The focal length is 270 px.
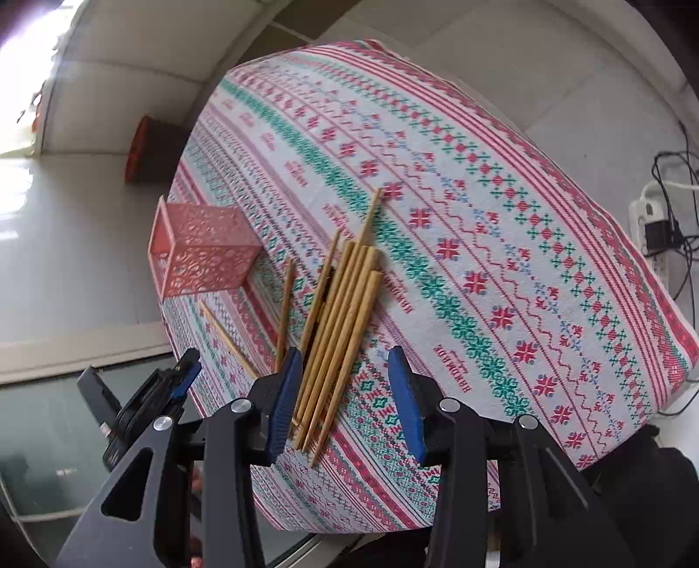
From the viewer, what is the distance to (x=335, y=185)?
21.4cm

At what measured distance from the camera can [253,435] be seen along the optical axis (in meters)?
0.068

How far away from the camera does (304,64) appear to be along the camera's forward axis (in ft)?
0.755

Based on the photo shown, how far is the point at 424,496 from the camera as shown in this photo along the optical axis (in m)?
0.186

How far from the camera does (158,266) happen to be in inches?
9.57

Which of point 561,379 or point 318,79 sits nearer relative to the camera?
point 561,379

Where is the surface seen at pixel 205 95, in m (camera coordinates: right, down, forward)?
(-0.577, -0.801, 0.781)

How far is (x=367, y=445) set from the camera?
21.9cm

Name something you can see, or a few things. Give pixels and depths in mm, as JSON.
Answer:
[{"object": "pink perforated basket", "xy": [201, 256], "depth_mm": 223}, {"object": "patterned tablecloth", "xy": [503, 227], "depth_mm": 145}]

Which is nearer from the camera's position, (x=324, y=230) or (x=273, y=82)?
(x=324, y=230)

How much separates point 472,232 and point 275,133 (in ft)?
0.762

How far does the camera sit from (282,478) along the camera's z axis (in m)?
0.308

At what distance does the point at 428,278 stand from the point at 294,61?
31.0cm

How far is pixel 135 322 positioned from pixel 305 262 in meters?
0.629

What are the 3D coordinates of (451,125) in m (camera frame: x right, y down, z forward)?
(0.075, -0.115, 0.153)

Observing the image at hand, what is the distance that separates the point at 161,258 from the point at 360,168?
9.20 inches

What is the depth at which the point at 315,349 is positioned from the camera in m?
0.236

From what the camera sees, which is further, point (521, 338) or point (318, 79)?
point (318, 79)
